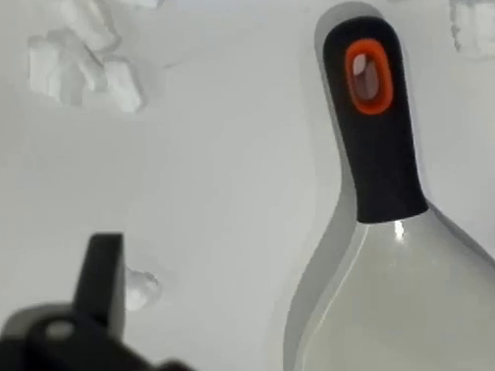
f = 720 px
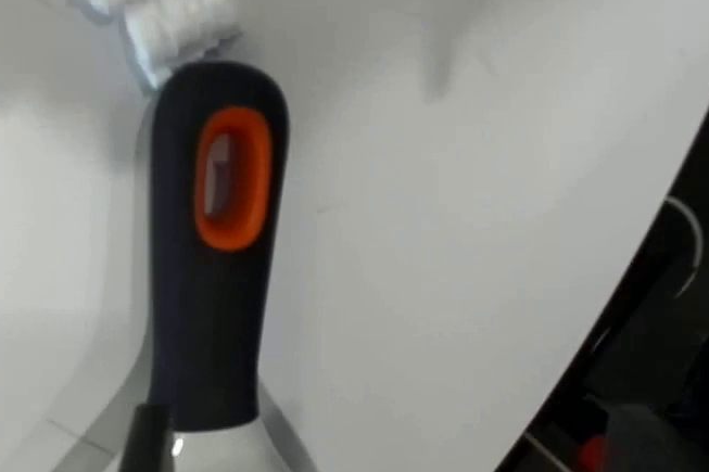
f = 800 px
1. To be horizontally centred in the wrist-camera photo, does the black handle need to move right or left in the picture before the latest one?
left
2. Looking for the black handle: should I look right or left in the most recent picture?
left
